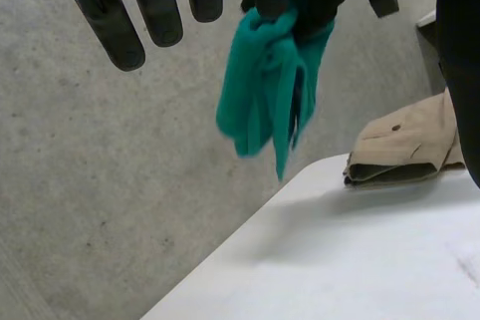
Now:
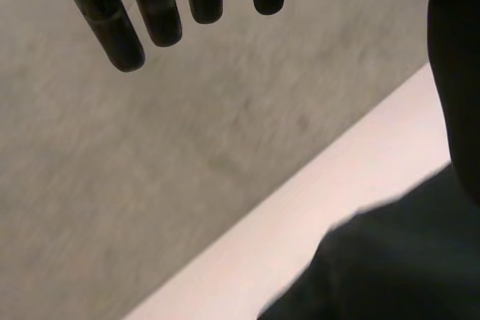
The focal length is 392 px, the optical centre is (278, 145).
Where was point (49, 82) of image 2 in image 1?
out of view
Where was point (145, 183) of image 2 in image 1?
out of view
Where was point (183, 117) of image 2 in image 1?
[19, 243]
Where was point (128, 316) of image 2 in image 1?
out of view
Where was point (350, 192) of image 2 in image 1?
out of view
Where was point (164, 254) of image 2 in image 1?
out of view
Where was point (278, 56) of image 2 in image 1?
[143, 172]
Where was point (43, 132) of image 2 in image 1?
out of view
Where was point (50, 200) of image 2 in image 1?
out of view
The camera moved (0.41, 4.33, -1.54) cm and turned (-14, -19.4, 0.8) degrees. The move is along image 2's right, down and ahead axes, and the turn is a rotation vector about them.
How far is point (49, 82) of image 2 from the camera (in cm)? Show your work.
Match in image 1: out of view, so can't triangulate
Depth by eye ≈ 60.0 cm
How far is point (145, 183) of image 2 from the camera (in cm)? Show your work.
Match in image 1: out of view, so can't triangulate
Depth by eye ≈ 65.9 cm
